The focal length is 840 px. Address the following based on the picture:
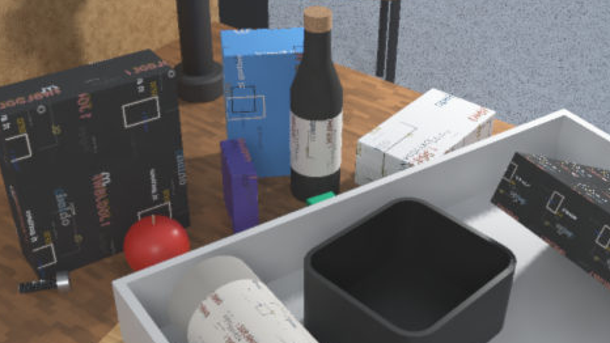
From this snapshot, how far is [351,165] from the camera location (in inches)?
42.23

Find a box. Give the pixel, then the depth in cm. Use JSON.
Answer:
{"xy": [89, 157], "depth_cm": 84.7}

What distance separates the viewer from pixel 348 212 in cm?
89.8

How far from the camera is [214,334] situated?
2.360 feet

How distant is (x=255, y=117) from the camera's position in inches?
39.33

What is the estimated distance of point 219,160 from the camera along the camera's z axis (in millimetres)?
1080

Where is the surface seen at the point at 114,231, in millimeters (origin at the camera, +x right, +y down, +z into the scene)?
(-203, 64, 908)

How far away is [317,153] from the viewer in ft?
3.158

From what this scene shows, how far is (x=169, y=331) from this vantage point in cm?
82.2

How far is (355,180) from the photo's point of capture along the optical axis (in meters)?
1.037

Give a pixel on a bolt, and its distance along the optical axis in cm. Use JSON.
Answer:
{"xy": [49, 284], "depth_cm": 86.4}
